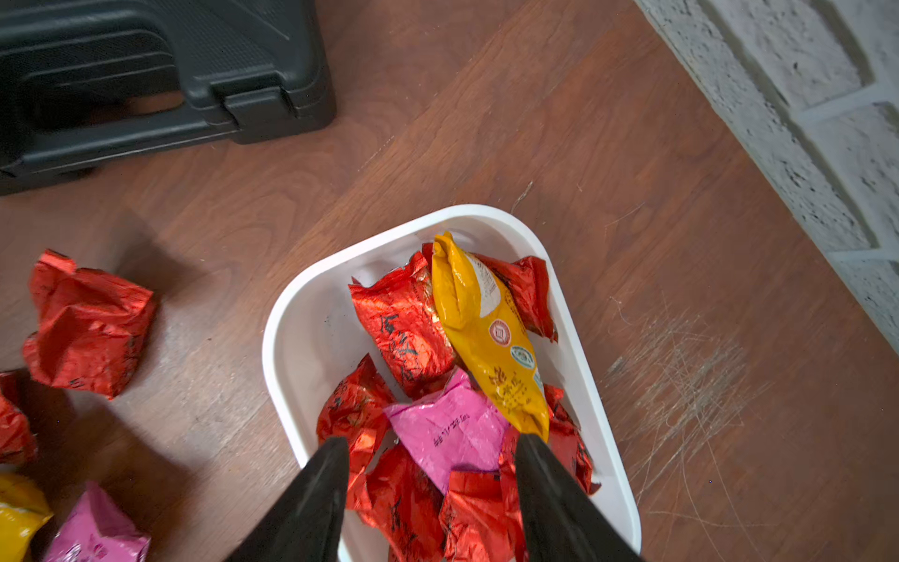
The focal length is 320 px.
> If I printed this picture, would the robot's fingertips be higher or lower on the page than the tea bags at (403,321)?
The robot's fingertips are lower in the picture.
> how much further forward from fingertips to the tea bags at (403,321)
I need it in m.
Around 0.101m to go.
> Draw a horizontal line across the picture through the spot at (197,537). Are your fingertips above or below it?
In the picture, the fingertips are above the spot at (197,537).
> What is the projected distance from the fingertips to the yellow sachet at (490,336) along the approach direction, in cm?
Approx. 7.8cm.
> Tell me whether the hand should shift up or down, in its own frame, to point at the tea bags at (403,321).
Move down.
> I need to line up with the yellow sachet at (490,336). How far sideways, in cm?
Looks like 2.9cm right.
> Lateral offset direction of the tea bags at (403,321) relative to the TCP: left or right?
It's left for the tea bags at (403,321).
